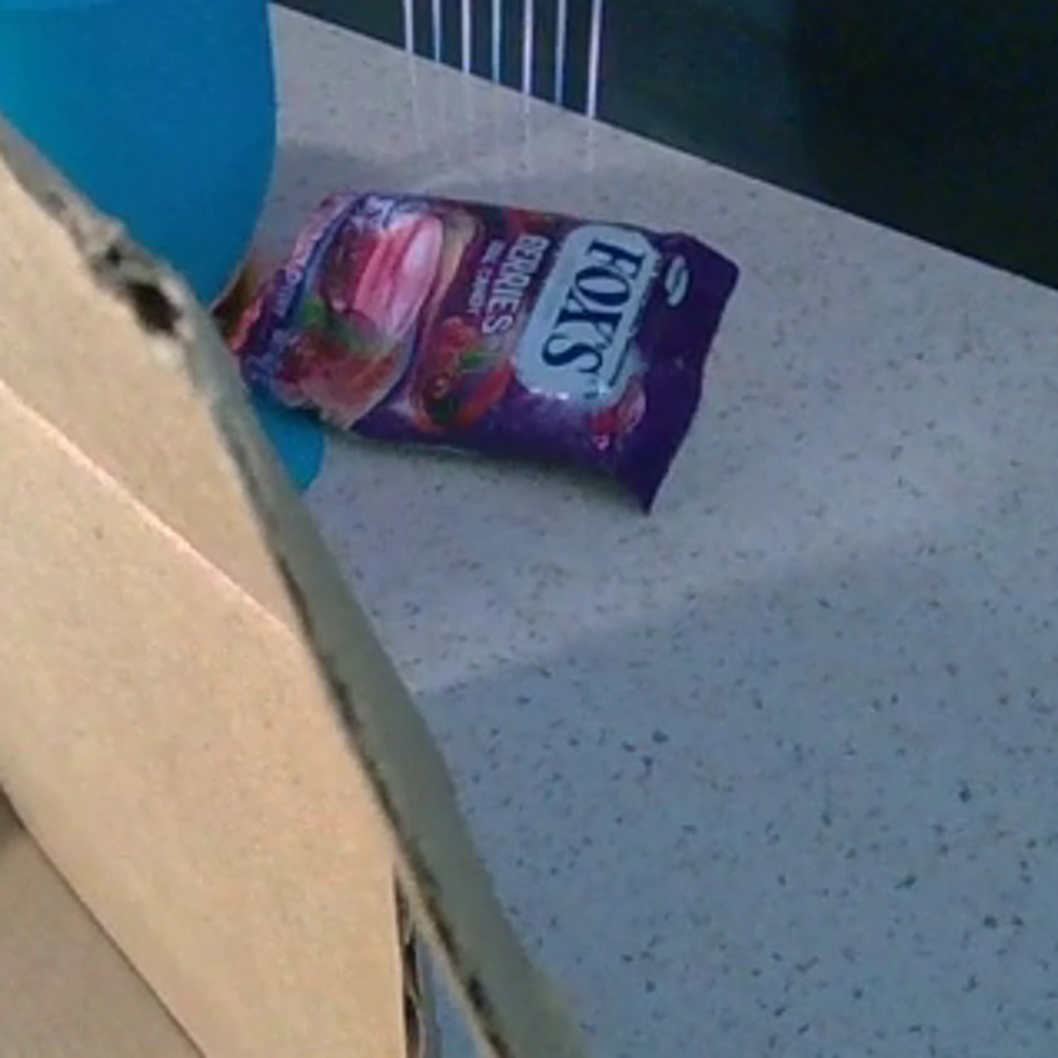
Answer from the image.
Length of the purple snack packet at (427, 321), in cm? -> 15.5
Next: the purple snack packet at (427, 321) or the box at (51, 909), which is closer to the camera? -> box
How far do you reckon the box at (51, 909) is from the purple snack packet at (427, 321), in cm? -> 23.8
